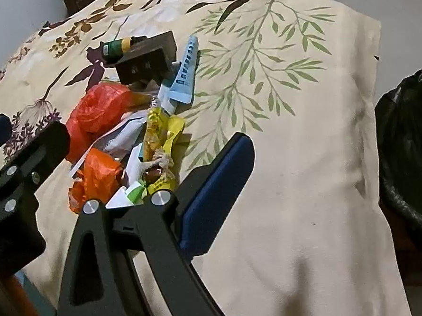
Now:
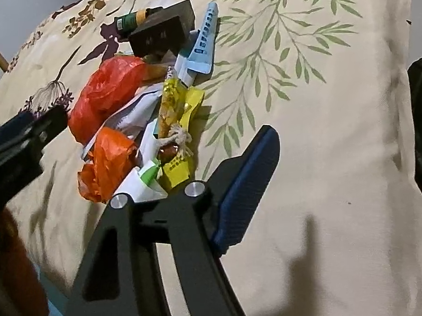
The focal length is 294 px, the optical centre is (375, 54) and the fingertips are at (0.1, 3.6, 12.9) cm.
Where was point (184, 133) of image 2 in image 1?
[167, 158]
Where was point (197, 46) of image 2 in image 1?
[179, 77]
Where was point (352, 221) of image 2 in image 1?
[317, 241]
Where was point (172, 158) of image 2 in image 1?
[156, 179]
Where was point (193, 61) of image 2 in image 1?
[174, 91]
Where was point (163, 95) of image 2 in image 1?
[148, 122]
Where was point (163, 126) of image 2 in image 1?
[148, 150]
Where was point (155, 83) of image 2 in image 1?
[139, 110]
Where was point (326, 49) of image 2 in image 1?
[296, 84]
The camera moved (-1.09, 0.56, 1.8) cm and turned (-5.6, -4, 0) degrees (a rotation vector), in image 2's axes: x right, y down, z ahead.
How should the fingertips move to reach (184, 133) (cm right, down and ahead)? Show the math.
Same point in image 1: (167, 158)
Lens distortion: too large to triangulate
Depth by eye ≈ 15.2 cm
Right of the camera ≈ -12.1 cm
Down from the camera ≈ 5.0 cm
Offset = (right, down, depth) - fingertips = (-12.1, 5.0, 15.2) - (0.1, 3.6, 12.9) = (-12.2, 1.4, 2.3) cm
If I closed now, would that point be between the fingertips? no
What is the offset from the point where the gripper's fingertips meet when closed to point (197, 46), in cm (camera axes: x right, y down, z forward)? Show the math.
Same point in image 1: (179, 77)
Lens distortion: too large to triangulate
Depth by eye ≈ 21.8 cm
Right of the camera ≈ -15.2 cm
Down from the camera ≈ -0.7 cm
Offset = (right, down, depth) - fingertips = (-15.2, -0.7, 21.8) - (0.1, 3.6, 12.9) = (-15.3, -4.3, 8.9) cm
If I closed now, would that point be between the fingertips? no
